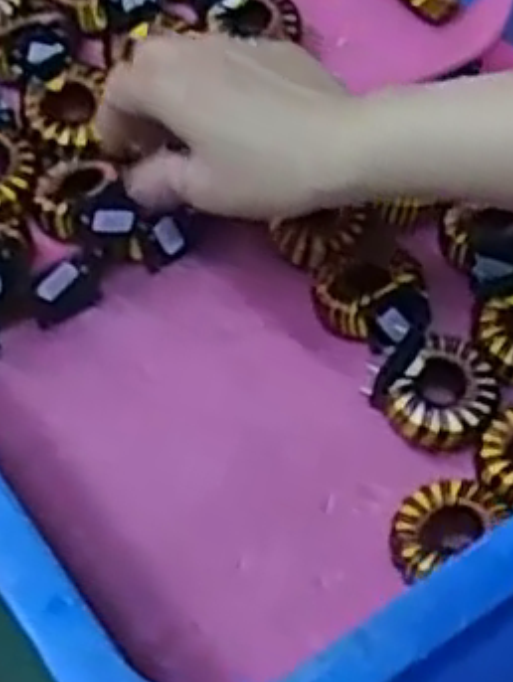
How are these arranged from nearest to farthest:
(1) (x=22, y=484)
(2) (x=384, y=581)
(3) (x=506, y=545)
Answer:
(3) (x=506, y=545), (2) (x=384, y=581), (1) (x=22, y=484)

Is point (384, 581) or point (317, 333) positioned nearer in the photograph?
point (384, 581)

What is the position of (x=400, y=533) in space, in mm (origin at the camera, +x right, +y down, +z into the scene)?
(58, 77, 473)

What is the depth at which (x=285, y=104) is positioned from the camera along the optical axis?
1.572 ft

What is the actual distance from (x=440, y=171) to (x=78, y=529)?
217 millimetres

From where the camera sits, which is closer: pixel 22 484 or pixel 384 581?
pixel 384 581

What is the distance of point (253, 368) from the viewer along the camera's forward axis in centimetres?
56.6

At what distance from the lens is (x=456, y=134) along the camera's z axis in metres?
0.430

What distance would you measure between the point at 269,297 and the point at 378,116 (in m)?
0.149

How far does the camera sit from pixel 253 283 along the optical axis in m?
0.595

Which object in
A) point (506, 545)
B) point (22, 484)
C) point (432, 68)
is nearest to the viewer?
point (506, 545)

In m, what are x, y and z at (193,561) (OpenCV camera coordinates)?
(-0.026, 0.092, 0.497)

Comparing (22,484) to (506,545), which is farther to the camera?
(22,484)

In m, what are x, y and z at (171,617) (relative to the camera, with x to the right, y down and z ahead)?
(-0.034, 0.112, 0.483)

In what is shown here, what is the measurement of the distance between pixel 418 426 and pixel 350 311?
6.9 centimetres

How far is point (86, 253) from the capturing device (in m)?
0.571

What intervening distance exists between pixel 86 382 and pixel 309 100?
175 mm

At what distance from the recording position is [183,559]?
0.499 m

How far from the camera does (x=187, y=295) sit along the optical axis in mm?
597

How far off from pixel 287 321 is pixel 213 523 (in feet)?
0.380

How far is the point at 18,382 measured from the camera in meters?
0.566

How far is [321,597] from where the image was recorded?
48.1cm

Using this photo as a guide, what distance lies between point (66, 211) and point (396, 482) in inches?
7.86
